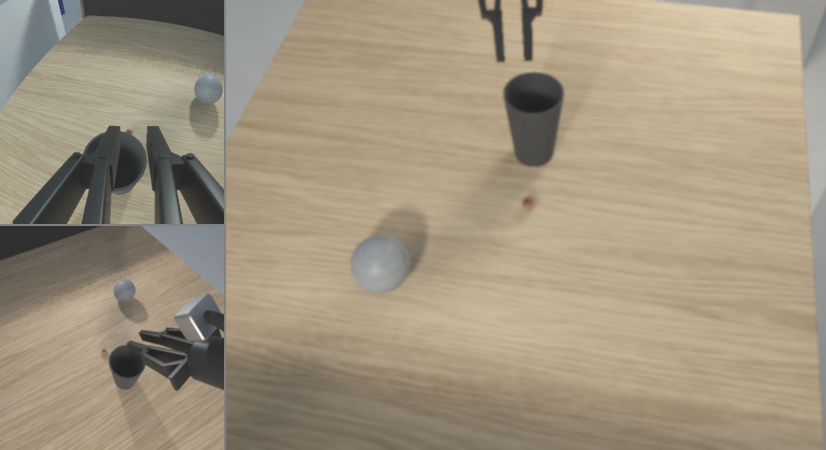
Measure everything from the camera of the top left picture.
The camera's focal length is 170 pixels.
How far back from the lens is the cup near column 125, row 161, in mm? Its depth is about 261 millimetres.
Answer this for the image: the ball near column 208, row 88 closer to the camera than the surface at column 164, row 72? yes
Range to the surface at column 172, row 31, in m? Roughly 0.548 metres from the viewpoint.
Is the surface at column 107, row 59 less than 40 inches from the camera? yes
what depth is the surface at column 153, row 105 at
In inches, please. That's 14.1 inches.
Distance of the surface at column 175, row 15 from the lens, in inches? Looks like 22.0 inches.
